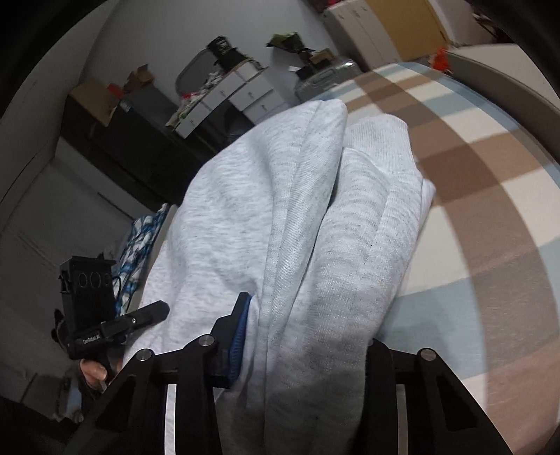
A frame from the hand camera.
<question>What's the range from the camera to the surface at (352, 272)? Use a full sentence.</question>
<answer>The depth of the surface at (352, 272) is 102 millimetres.</answer>
<question>How far is the surface at (225, 98) from me, looking through this camera? Use a full sentence.</question>
<answer>The depth at the surface at (225, 98) is 1322 millimetres.</answer>
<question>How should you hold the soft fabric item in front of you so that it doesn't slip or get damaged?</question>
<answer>Firmly, without pulling or stretching it.</answer>
<question>What's the distance from my viewpoint to the surface at (116, 144)? Use a full sentence.</question>
<answer>The distance from the camera to the surface at (116, 144) is 1483 millimetres.</answer>
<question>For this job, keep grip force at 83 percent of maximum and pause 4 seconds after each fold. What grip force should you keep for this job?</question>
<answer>You should keep the grip force at 83 percent of maximum.</answer>
<question>How far back from the lens is the surface at (348, 342)? Use a full sentence.</question>
<answer>The surface at (348, 342) appears at a camera distance of 86 millimetres.</answer>
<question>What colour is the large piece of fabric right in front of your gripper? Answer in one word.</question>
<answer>Grey</answer>
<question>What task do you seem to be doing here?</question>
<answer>You seem to be handling a piece of clothing over a bed, perhaps to fold it or lay it out.</answer>
